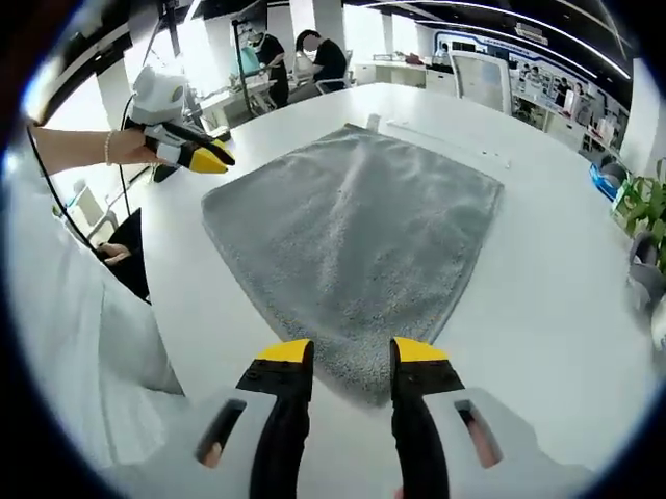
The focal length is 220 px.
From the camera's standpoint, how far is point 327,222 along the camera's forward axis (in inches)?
9.78

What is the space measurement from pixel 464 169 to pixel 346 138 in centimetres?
23.3

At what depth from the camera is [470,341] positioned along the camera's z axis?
150 mm

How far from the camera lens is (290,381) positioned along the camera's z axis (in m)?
0.071

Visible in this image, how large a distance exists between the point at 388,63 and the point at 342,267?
384.1 cm

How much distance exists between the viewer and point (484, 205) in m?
0.254

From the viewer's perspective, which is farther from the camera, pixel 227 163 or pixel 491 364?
pixel 227 163

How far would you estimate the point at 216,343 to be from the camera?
16.5 centimetres

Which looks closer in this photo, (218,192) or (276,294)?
(276,294)

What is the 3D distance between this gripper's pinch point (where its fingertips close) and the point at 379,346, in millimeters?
42

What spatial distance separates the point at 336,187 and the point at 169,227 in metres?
0.292

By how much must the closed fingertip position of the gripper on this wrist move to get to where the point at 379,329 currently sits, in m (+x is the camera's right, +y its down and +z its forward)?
(0.016, 0.014, 0.039)

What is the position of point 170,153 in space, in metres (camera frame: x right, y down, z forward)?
(-0.207, -0.106, 0.183)

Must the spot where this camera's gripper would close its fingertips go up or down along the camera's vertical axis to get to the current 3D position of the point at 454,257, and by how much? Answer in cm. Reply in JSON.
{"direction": "up", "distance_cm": 4.1}

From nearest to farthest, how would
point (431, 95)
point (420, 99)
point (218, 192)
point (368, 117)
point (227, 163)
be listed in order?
point (227, 163) < point (218, 192) < point (368, 117) < point (420, 99) < point (431, 95)

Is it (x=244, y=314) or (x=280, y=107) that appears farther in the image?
(x=280, y=107)

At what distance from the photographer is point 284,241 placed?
236 millimetres

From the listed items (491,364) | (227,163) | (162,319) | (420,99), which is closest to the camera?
(491,364)

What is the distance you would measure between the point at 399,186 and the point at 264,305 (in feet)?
0.723

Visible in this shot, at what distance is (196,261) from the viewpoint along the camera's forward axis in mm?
233

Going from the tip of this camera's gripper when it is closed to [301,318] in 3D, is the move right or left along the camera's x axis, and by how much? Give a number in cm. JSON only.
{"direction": "left", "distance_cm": 4.9}

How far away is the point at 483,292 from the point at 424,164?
0.227 metres

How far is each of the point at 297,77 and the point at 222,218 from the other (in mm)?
4224

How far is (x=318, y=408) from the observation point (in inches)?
5.13

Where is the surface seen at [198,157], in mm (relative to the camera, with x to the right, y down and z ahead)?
(-175, -102, 206)

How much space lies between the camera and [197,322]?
0.588 ft

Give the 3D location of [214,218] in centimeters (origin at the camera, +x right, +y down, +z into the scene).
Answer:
(-18.8, -3.5, 27.9)
